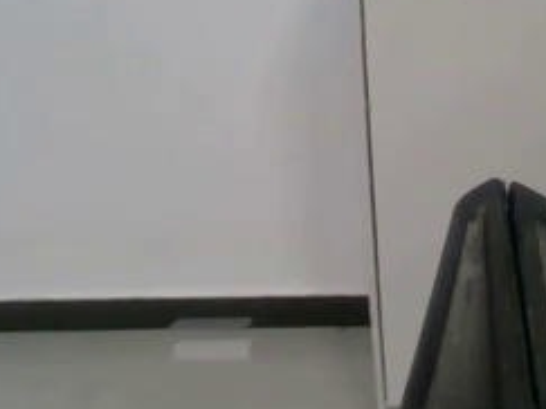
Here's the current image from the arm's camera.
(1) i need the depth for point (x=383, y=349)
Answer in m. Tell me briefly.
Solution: The camera is separated from point (x=383, y=349) by 0.835 m.
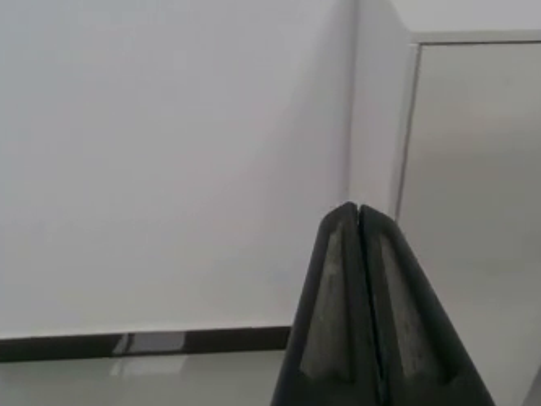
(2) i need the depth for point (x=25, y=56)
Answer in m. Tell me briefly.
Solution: The camera is separated from point (x=25, y=56) by 0.668 m.
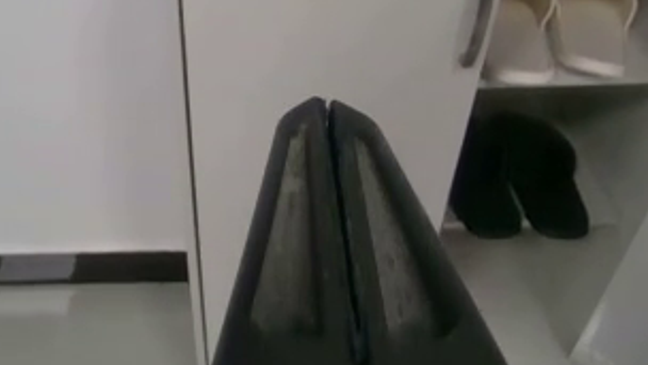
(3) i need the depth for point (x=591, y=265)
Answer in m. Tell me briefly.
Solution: The camera is separated from point (x=591, y=265) by 0.814 m.
